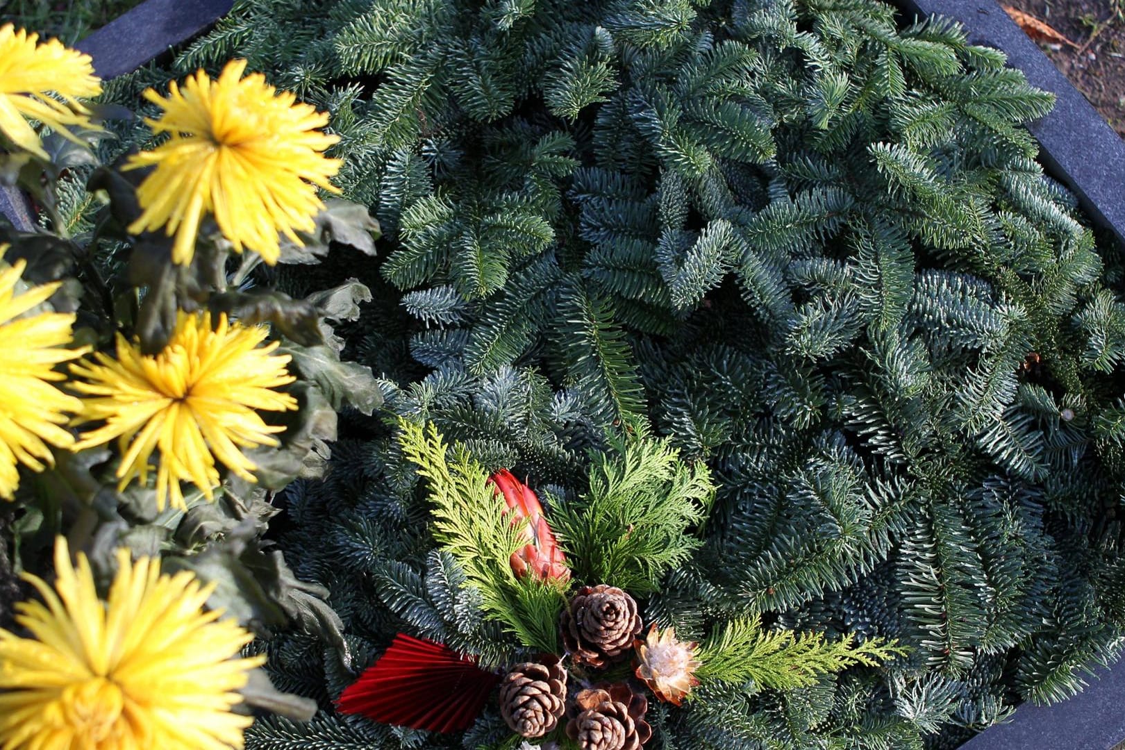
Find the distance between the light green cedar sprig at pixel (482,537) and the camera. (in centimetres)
About 72.9 cm
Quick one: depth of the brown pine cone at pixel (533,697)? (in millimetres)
About 709 mm
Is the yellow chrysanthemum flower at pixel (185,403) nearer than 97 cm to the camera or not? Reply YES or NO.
YES
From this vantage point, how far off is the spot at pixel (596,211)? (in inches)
About 35.4 in
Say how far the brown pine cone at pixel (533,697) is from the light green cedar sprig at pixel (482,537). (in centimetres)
About 10.0 cm
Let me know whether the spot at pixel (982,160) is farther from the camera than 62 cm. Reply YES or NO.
YES
